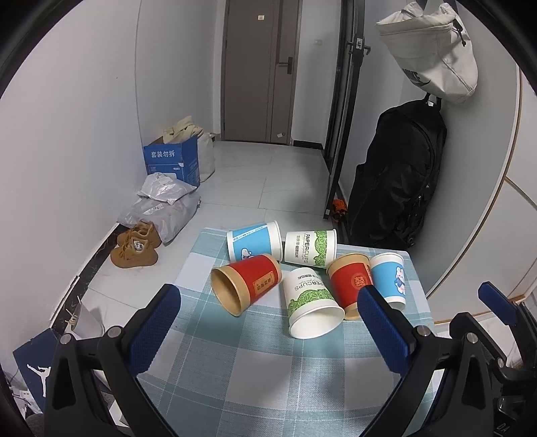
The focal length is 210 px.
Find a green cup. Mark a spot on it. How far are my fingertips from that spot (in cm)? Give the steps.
Where the fingertips would meet: at (267, 282), depth ~ 13.1 cm
Green cup: at (310, 247), depth ~ 31.7 cm
Forward = object depth - fingertip depth = 31.7 - 13.1 = 18.6 cm
Right of the fingertips ~ 6.7 cm
Down from the fingertips ~ -0.6 cm
Total distance = sqrt(forward**2 + right**2 + down**2) = sqrt(18.6**2 + 6.7**2 + (-0.6)**2) = 19.8 cm
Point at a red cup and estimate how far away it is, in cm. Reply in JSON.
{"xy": [247, 284], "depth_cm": 24.5}
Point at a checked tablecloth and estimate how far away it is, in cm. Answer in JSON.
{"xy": [255, 363], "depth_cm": 21.6}
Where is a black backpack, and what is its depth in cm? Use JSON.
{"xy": [399, 175], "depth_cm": 39.5}
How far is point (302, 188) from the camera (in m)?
1.501
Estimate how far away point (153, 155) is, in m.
1.059
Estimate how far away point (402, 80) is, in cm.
50.4
